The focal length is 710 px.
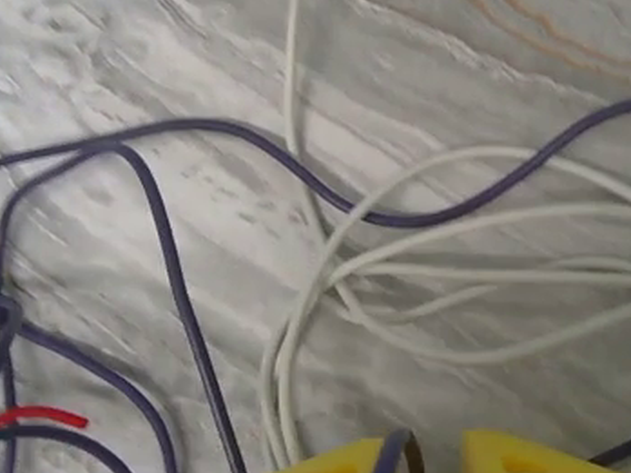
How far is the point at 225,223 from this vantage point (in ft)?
0.398

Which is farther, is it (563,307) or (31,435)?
(31,435)

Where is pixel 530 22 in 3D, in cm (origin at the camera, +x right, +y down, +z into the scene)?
(3.4, -3.4, 10.7)

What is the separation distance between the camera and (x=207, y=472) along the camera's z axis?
4.61 inches

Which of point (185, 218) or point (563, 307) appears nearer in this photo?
point (563, 307)

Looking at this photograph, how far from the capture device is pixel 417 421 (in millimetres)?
106

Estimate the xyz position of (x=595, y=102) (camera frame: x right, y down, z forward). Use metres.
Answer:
(0.042, -0.020, 0.102)

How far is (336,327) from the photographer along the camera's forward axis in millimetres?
112

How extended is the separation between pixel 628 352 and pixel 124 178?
0.088 metres

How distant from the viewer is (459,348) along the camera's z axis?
0.105 metres

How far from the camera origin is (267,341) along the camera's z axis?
0.381ft

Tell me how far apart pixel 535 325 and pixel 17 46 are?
0.108 meters

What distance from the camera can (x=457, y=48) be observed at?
111 mm

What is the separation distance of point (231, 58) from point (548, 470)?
0.084 metres

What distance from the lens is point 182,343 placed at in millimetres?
121

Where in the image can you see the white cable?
(291, 37)

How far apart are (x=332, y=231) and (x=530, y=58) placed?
4.2 centimetres
